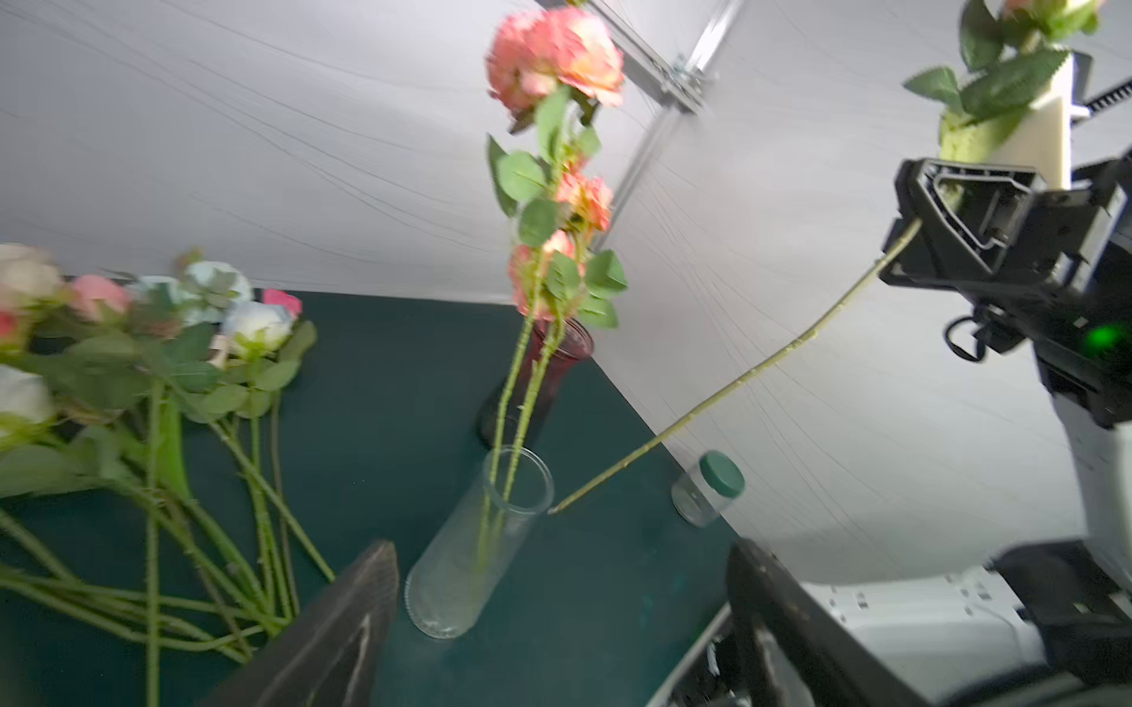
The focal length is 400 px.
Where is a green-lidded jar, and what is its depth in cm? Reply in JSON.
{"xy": [709, 487], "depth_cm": 67.7}
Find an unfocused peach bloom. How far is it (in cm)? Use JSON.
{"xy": [92, 288], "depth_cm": 43.5}
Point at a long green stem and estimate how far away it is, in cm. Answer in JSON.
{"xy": [886, 258], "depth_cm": 27.0}
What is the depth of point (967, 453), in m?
0.58
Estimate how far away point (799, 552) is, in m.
0.72
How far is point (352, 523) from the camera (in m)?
0.44
